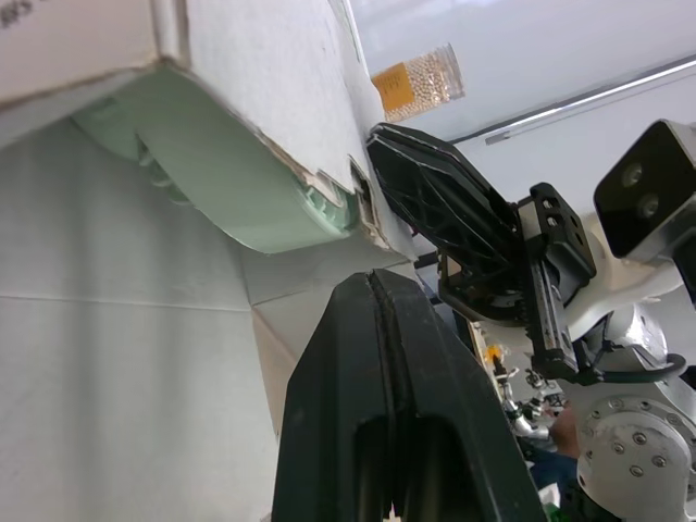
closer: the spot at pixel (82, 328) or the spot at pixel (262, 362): The spot at pixel (82, 328).
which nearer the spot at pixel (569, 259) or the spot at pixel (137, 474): The spot at pixel (137, 474).
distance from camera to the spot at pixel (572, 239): 16.5 centimetres.
